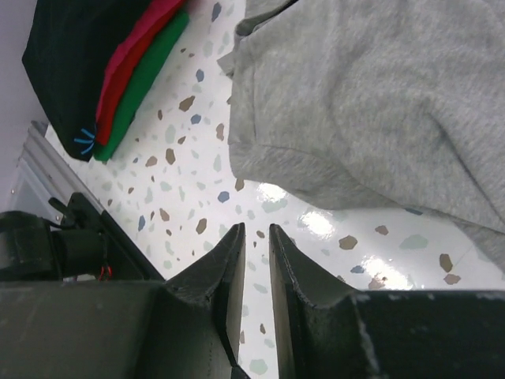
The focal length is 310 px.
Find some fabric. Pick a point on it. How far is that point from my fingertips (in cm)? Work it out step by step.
Where the fingertips would meet: at (255, 231), depth ~ 14.9 cm
Fabric: at (153, 59), depth ~ 37.7 cm
Forward = object depth - fingertip depth = 37.7 - 14.9 = 22.8 cm
Right of the fingertips ~ -12.8 cm
Down from the fingertips ~ -18.3 cm
Straight-line distance = sqrt(forward**2 + right**2 + down**2) = sqrt(22.8**2 + (-12.8)**2 + (-18.3)**2) = 31.9 cm
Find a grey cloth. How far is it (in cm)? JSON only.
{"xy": [368, 102], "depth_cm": 22.5}
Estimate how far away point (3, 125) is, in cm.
52.2
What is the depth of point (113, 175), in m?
0.439
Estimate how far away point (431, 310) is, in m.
0.032
